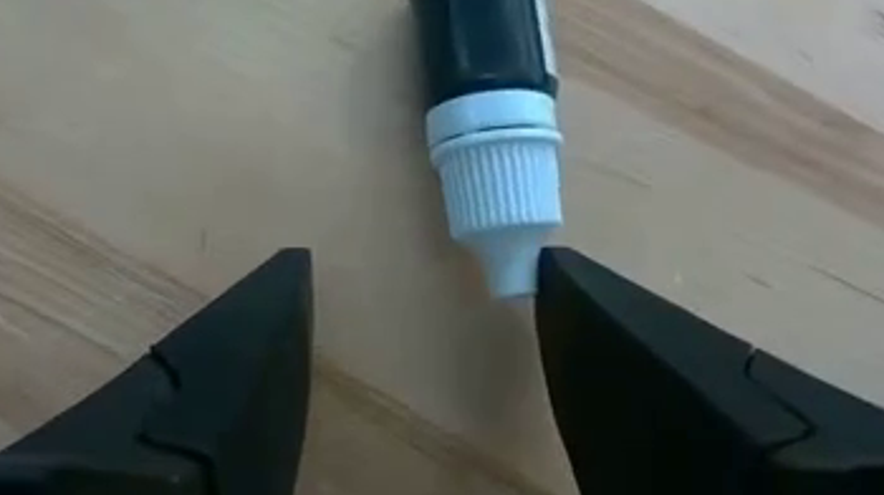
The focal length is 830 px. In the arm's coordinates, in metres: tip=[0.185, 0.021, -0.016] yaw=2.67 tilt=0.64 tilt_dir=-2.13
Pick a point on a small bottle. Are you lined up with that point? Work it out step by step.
Small bottle: pixel (483, 82)
Going straight down, the gripper lands at: (441, 296)
Error right in the picture ≈ 0.004 m
Error up in the picture ≈ 0.026 m
Picture right, in the arm's axes = (cos(yaw), sin(yaw)) = (cos(2.67), sin(2.67)) = (-0.891, 0.454)
Picture up, in the arm's axes = (-sin(yaw), cos(yaw)) = (-0.454, -0.891)
Move = error right × picture right + error up × picture up = 0.004 × (-0.891, 0.454) + 0.026 × (-0.454, -0.891) = (-0.015, -0.021) m
Target = tip + move = (0.185, 0.021) + (-0.015, -0.021) = (0.170, 0.000) m
Length of the move = √((-0.015)² + (-0.021)²) = 0.026 m
Lined up (within 0.02 m)? 0.026 ≥ 0.02, so no
